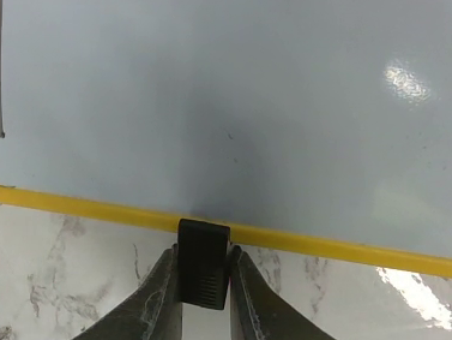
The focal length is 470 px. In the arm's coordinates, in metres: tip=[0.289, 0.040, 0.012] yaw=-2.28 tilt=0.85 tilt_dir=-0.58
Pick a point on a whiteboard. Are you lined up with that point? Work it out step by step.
Whiteboard: at (375, 77)
Spot straight below the gripper: (206, 263)
Offset right in the picture ≈ 0.053 m
Offset up in the picture ≈ 0.058 m
Picture right, in the arm's axes = (cos(yaw), sin(yaw)) = (cos(-2.28), sin(-2.28)) = (-0.651, -0.759)
Picture up, in the arm's axes = (-sin(yaw), cos(yaw)) = (0.759, -0.651)
Move = offset right × picture right + offset up × picture up = 0.053 × (-0.651, -0.759) + 0.058 × (0.759, -0.651) = (0.010, -0.078) m
Target = tip + move = (0.289, 0.040) + (0.010, -0.078) = (0.299, -0.038) m
Length of the move = √(0.010² + (-0.078)²) = 0.079 m
Lined up (within 0.02 m)? 0.079 ≥ 0.02, so no
